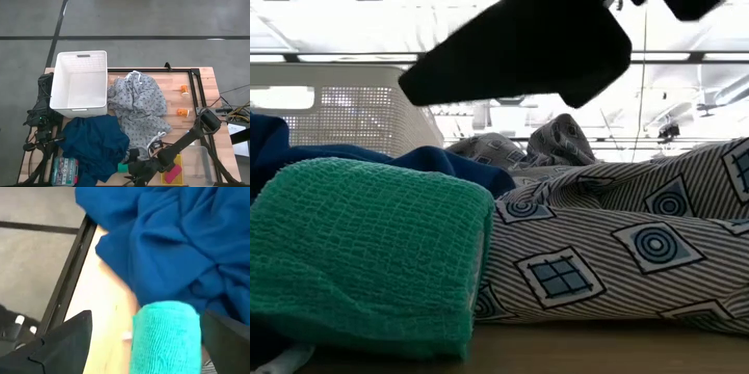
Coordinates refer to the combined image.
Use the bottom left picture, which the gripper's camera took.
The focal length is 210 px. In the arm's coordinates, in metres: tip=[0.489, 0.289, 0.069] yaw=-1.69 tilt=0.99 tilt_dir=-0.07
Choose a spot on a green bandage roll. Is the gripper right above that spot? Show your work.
Green bandage roll: pixel (166, 341)
Where the gripper would land: (152, 344)
Offset right in the picture ≈ 0.009 m
Offset up in the picture ≈ 0.001 m
Picture right, in the arm's axes = (cos(yaw), sin(yaw)) = (cos(-1.69), sin(-1.69)) = (-0.119, -0.993)
Picture up, in the arm's axes = (-sin(yaw), cos(yaw)) = (0.993, -0.119)
Move = offset right × picture right + offset up × picture up = 0.009 × (-0.119, -0.993) + 0.001 × (0.993, -0.119) = (0.000, -0.009) m
Target = tip + move = (0.489, 0.289) + (0.000, -0.009) = (0.489, 0.280) m
Distance to move = √(0.000² + (-0.009)²) = 0.009 m
Lined up (within 0.02 m)? 0.009 < 0.02, so yes
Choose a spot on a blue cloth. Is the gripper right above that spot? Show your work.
Blue cloth: pixel (229, 243)
Where the gripper would land: (152, 344)
Offset right in the picture ≈ 0.077 m
Offset up in the picture ≈ 0.099 m
Picture right, in the arm's axes = (cos(yaw), sin(yaw)) = (cos(-1.69), sin(-1.69)) = (-0.119, -0.993)
Picture up, in the arm's axes = (-sin(yaw), cos(yaw)) = (0.993, -0.119)
Move = offset right × picture right + offset up × picture up = 0.077 × (-0.119, -0.993) + 0.099 × (0.993, -0.119) = (0.089, -0.088) m
Target = tip + move = (0.489, 0.289) + (0.089, -0.088) = (0.578, 0.201) m
Distance to move = √(0.089² + (-0.088)²) = 0.125 m
Lined up (within 0.02 m)? 0.125 ≥ 0.02, so no
